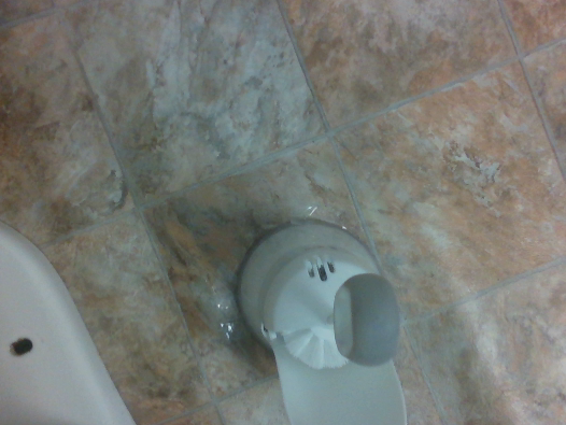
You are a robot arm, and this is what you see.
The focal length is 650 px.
Operator: In the actual world, the spot at pixel 482,10 is how far from the spot at pixel 444,188 in cm? Just the number.
Robot: 17.5
Operator: Is the spot at pixel 17,331 in excess of 30 cm from the lens? Write 1 for yes and 0 for no.
Robot: 1
Operator: Let me know the depth of the spot at pixel 289,226. Report lengths in cm. Just the number.
Robot: 63.0
Operator: Where along the depth axis is the spot at pixel 452,6, counting from the camera in cm? Just the number.
Robot: 63.6
